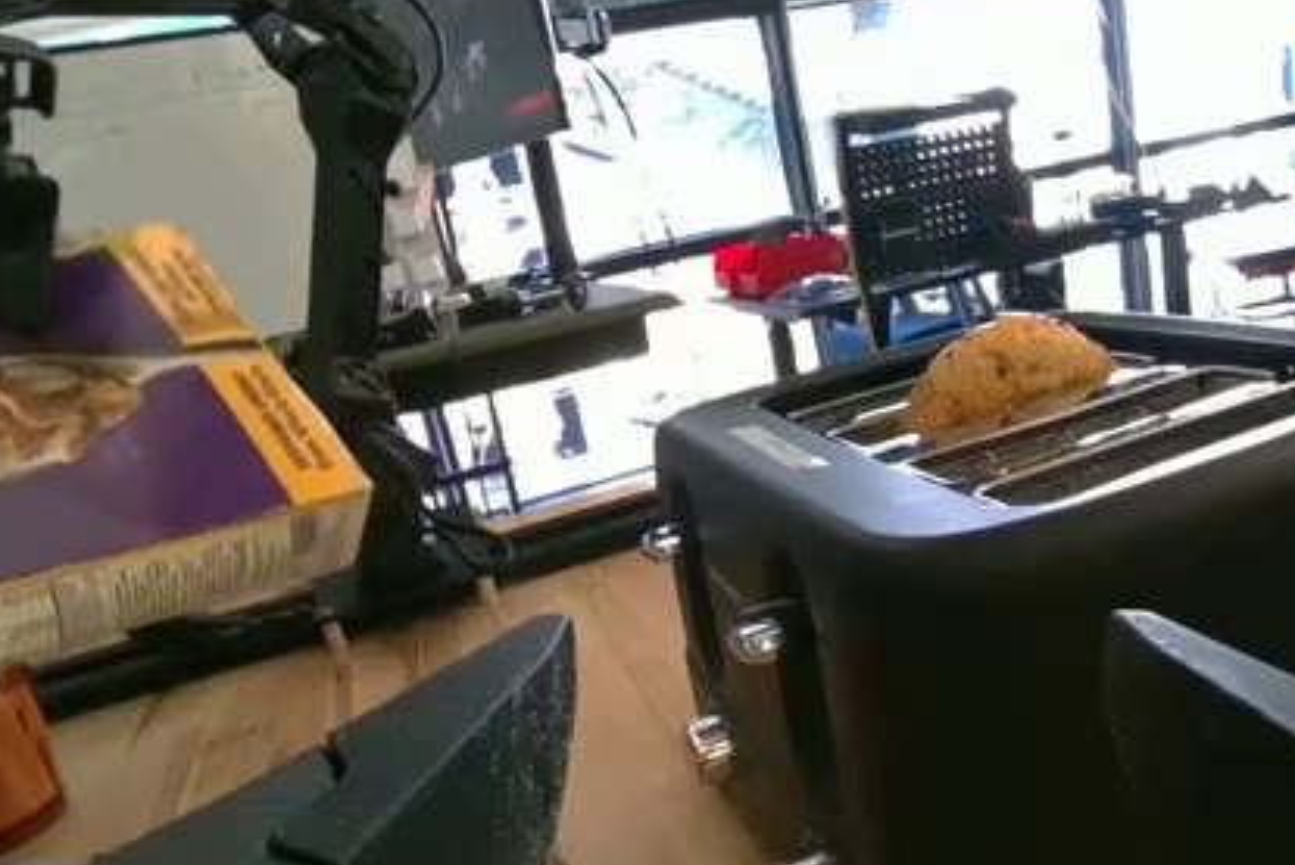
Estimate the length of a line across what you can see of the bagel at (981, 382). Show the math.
True span ≈ 7.9 cm
Edge pixels: (905, 413), (1090, 339)
Span in pixels = √((1090 - 905)² + (413 - 339)²) = 199 px
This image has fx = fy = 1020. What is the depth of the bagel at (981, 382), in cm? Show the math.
Depth = focal length · true span / span in pixels = 1020 · 7.9 / 199 = 40.5 cm
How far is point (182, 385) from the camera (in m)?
0.45
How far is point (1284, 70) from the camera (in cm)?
431.1
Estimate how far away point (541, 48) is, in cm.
103.3
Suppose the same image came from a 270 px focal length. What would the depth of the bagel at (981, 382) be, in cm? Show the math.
Depth = focal length · true span / span in pixels = 270 · 7.9 / 199 = 10.7 cm
